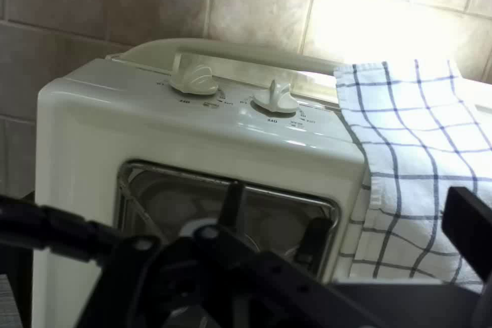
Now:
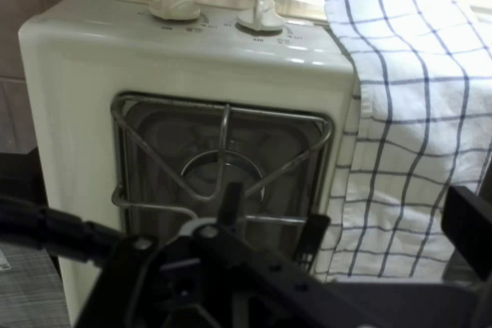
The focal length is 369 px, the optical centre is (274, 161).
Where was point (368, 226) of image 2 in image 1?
hidden
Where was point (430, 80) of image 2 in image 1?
[440, 177]
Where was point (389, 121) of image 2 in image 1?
[397, 215]
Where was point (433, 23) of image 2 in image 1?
[441, 120]
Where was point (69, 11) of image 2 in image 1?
[91, 76]
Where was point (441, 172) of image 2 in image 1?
[446, 271]
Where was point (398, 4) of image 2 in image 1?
[407, 98]
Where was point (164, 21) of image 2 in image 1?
[183, 94]
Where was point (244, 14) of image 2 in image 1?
[261, 93]
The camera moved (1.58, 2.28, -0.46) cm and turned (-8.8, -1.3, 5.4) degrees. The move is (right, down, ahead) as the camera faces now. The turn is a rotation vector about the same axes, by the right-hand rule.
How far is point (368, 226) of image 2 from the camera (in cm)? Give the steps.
Same point in image 1: hidden, so can't triangulate
Depth by eye ~ 42.5 cm
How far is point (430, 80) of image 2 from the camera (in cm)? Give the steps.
Same point in image 1: (440, 177)
Lens distortion: small
With the camera's turn undone = (440, 177) rotated by (8.8, 1.3, -5.4) degrees = (450, 104)
Shift in y = 104 - 80 = 24 px
Pixels from centre = 104 - 161 = -57 px
Depth = (focal length * move down - pixels from centre * move ahead) / shift = (369 * 2.28 - (-57) * (-0.46)) / 24 = (841.32 - 26.22) / 24 = 815.1 / 24 = 34.0 cm
